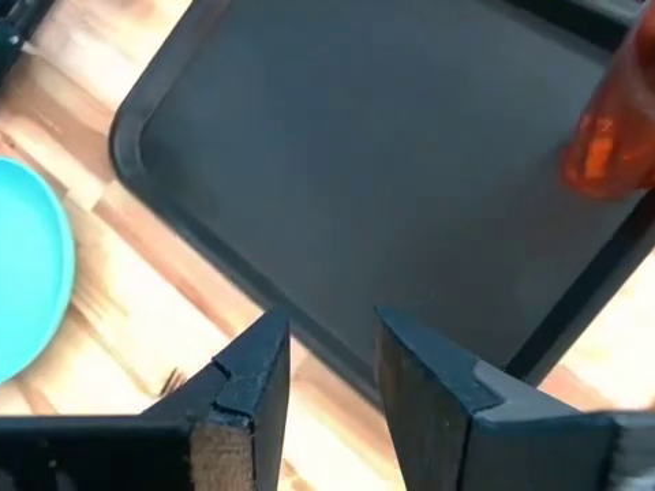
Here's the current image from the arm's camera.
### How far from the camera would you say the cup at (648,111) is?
Roughly 21.1 centimeters

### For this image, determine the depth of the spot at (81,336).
Roughly 44.8 centimeters

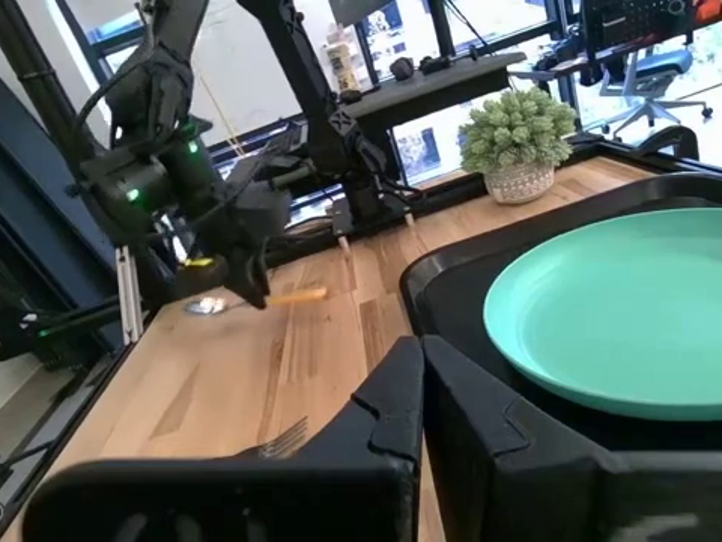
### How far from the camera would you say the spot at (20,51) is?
Roughly 65.0 centimeters

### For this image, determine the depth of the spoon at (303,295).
Roughly 63.6 centimeters

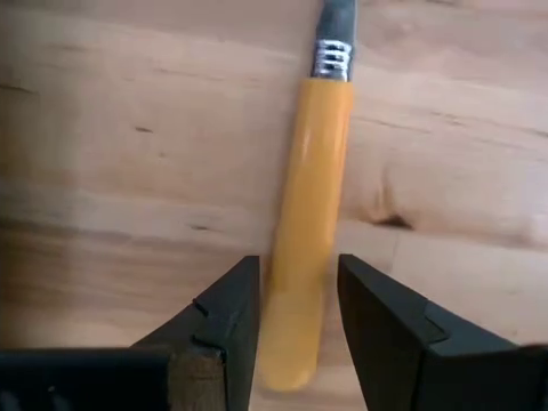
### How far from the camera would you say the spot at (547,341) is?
Roughly 12.9 centimeters

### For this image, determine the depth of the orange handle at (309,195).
Roughly 10.7 centimeters

